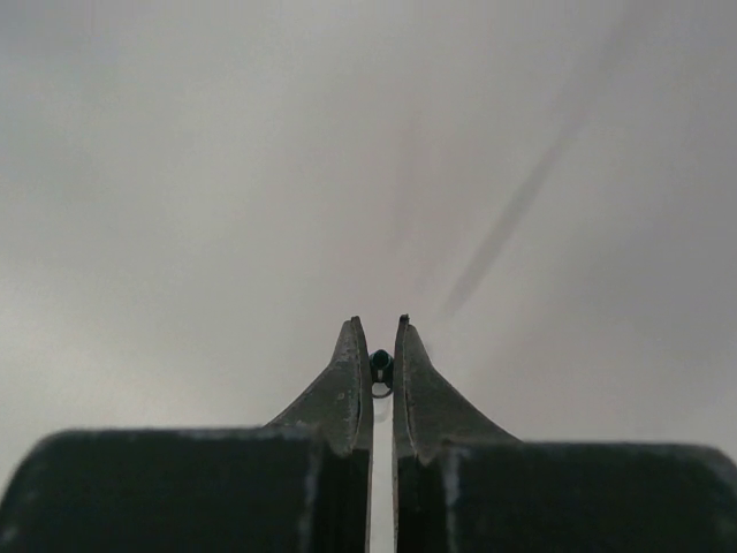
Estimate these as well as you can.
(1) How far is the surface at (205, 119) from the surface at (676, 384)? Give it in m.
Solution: ~0.32 m
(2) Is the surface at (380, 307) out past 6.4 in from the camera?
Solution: Yes
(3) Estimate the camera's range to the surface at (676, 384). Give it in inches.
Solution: ~11 in
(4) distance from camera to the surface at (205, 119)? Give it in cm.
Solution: ~28 cm
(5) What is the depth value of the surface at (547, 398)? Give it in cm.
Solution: ~29 cm
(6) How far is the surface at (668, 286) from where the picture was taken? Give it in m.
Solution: ~0.29 m
